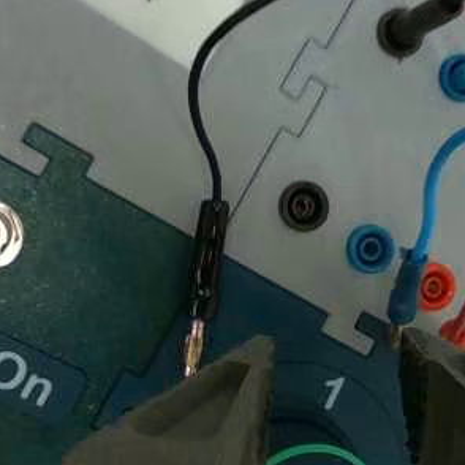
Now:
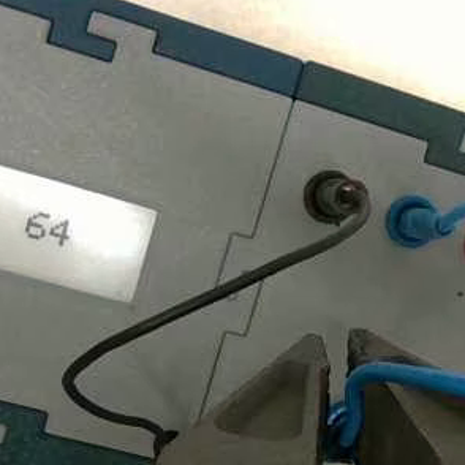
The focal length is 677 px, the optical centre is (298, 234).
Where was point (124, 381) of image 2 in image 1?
[173, 148]
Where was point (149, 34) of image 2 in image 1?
out of view
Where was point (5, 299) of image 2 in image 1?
[81, 32]
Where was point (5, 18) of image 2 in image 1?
out of view
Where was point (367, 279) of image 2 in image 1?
[414, 118]
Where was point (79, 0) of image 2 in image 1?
out of view
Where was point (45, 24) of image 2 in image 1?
out of view
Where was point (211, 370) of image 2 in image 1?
[259, 161]
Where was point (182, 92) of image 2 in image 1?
out of view
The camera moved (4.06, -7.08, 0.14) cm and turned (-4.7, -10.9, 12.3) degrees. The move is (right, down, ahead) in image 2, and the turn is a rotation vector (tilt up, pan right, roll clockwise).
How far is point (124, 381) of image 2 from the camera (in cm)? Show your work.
Same point in image 1: (173, 148)
Lens distortion: small
Corrected for the turn = (173, 148) rotated by (4.7, 10.9, -12.3) degrees = (280, 108)
Disparity in y = 108 - 381 = -273 px
Pixels from centre = 108 - 234 = -126 px
Depth = (focal length · move down - pixels from centre · move ahead) / disparity = (677 · (-7.08) - (-126) · 0.14) / (-273) = (-4793.16 - (-17.64)) / (-273) = -4775.52 / (-273) = 17.5 cm
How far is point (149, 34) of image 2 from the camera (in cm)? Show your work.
Same point in image 1: out of view, so can't triangulate
Depth by eye ≈ 16.9 cm
